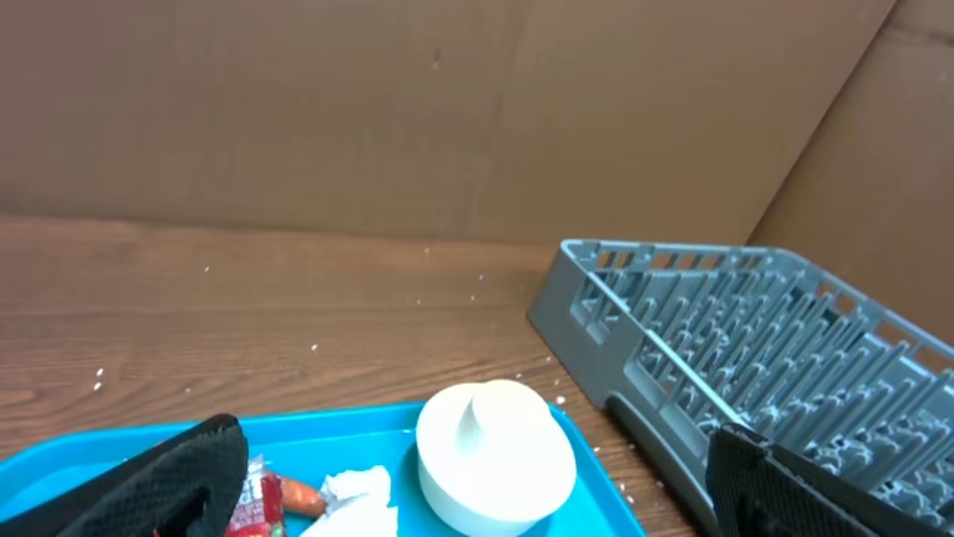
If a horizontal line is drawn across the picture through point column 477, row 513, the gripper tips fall above it.
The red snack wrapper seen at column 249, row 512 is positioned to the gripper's left.
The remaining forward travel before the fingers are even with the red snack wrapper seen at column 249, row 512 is 12.1 centimeters.
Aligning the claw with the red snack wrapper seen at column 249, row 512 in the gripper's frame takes 13.5 centimeters left and 18.2 centimeters down.
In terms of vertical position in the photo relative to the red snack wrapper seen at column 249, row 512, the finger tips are further up.
